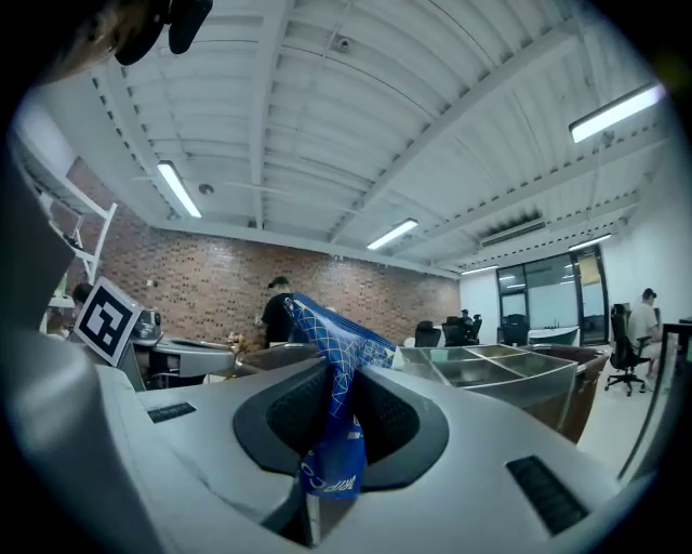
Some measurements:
camera-to-pixel [195, 236] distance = 312 cm.
pixel [351, 174] depth estimate = 234 cm.
pixel [270, 246] camera depth = 386 cm.
shallower of pixel [369, 156] and pixel [406, 186] = Pixel [369, 156].
pixel [247, 161]/pixel [481, 212] closer to camera = Pixel [247, 161].
estimated 3D distance, pixel [270, 246] to pixel [351, 174] = 258 cm.
